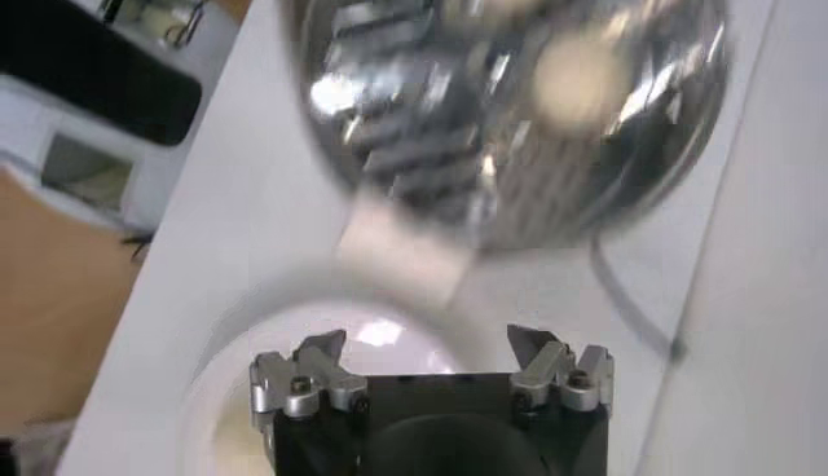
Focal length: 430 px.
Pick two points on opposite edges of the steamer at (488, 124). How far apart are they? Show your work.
Real span ≈ 26.9 cm
Endpoints: (309, 124), (714, 124)
Span in pixels = 714 − 309 = 405 px
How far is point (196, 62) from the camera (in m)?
0.98
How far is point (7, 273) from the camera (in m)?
1.14
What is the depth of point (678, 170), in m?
0.27
